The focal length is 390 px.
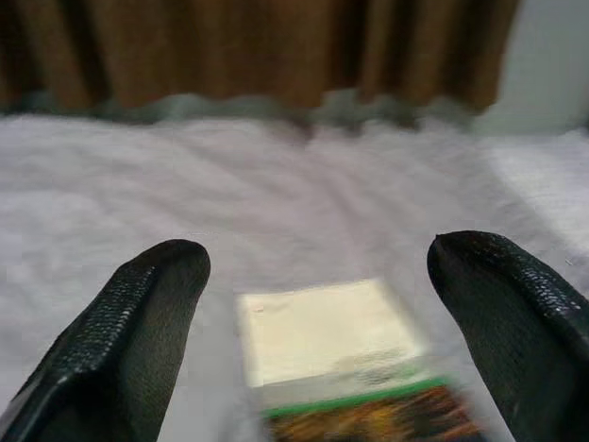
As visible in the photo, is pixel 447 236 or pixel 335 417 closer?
pixel 447 236

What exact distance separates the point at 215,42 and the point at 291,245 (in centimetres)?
51.5

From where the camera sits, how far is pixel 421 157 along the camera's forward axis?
854 mm

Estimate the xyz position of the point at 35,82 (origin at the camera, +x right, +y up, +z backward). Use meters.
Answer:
(-0.585, 0.312, -0.856)

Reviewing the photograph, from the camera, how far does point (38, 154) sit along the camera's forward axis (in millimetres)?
798

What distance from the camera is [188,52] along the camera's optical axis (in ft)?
2.848

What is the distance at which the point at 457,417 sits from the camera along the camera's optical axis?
34.7 cm

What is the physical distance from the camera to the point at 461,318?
9.1 centimetres

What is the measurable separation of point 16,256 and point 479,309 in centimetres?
62.0

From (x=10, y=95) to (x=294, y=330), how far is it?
84.4 cm

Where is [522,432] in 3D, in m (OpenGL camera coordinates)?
(0.043, -0.039, -0.071)

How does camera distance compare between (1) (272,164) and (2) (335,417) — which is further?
(1) (272,164)

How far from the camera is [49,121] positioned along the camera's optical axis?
867 millimetres

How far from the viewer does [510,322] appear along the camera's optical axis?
70 mm

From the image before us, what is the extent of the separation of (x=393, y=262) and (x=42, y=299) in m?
0.470

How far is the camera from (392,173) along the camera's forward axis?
80.3cm

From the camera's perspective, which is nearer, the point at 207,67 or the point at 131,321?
the point at 131,321

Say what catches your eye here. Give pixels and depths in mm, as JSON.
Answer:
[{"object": "book", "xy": [341, 356], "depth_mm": 429}]
